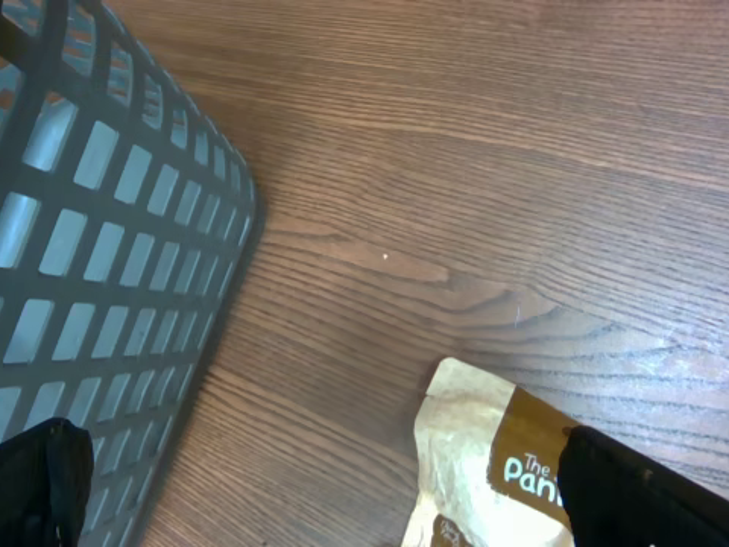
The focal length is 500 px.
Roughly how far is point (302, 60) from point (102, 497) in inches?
13.01

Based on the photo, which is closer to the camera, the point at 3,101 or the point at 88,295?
the point at 3,101

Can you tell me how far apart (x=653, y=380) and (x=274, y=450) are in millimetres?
240

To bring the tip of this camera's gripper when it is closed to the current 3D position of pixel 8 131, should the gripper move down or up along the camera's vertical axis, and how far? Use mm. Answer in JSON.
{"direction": "up", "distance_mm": 78}

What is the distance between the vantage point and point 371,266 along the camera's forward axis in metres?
0.34

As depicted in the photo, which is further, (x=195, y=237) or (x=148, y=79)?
(x=195, y=237)

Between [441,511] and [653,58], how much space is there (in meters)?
0.30

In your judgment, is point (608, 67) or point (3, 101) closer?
point (3, 101)

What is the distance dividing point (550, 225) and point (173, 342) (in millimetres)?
240

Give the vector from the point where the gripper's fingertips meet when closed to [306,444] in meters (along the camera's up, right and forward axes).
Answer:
(-0.083, -0.031, 0.241)

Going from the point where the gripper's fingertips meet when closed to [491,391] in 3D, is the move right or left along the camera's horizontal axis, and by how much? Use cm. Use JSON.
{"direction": "right", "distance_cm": 8.1}

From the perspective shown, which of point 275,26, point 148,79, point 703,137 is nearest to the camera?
point 148,79

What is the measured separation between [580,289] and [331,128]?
0.20 m

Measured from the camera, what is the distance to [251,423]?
13.68 inches

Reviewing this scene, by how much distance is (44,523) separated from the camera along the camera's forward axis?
0.261ft

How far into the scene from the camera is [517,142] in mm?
330

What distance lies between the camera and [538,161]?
32.5 cm

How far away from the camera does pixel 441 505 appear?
0.29m

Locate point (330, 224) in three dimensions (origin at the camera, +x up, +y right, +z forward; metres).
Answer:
(0.035, -0.025, 0.354)

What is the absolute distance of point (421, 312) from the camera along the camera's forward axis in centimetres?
32.8

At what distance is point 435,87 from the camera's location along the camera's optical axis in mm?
350

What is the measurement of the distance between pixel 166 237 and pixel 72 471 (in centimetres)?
16.8

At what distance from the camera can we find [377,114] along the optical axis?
35.8cm

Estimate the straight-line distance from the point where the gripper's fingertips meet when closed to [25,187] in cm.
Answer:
13.4

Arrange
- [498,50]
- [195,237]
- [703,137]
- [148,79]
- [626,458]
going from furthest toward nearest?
[498,50] > [703,137] > [195,237] > [148,79] > [626,458]

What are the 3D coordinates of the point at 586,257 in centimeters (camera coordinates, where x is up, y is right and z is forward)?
(1.0, 13.3, 30.9)

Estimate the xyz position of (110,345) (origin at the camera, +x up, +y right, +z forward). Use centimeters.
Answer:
(-3.5, -12.2, 22.5)
